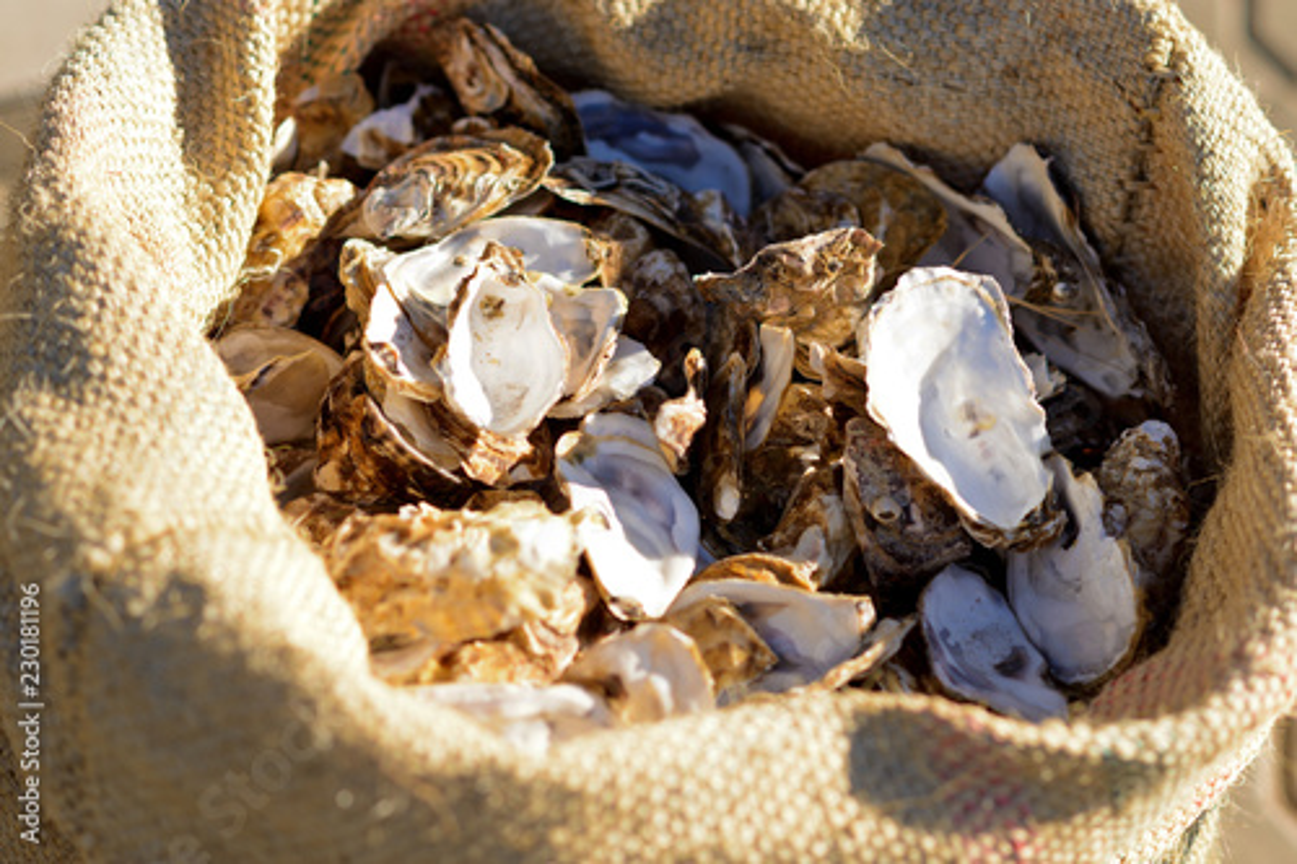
Determine the length of the pile of oyster shells.
(1) 31.0 cm
(2) 18.4 cm
(3) 52.2 cm
(4) 88.1 cm
(1) 31.0 cm
Estimate the distance between the camera and the pile of oyster shells.
(1) 154.3 cm
(2) 91.5 cm
(3) 260.2 cm
(4) 54.3 cm
(4) 54.3 cm
